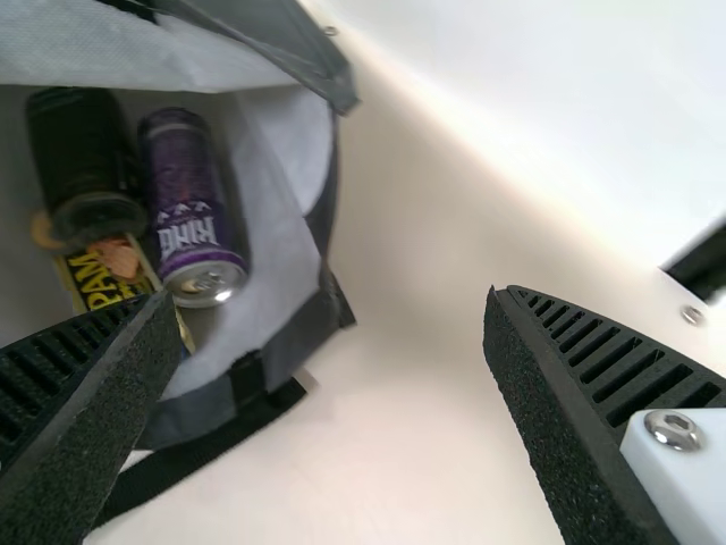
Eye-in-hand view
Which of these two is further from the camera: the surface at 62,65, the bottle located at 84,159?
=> the bottle located at 84,159
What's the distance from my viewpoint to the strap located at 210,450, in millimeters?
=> 276 millimeters
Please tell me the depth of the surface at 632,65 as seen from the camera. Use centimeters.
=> 28.0 centimeters
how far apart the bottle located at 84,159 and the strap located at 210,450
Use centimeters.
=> 21.5 centimeters
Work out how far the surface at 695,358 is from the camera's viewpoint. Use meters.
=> 0.315 meters
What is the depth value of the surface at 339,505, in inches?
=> 10.4 inches
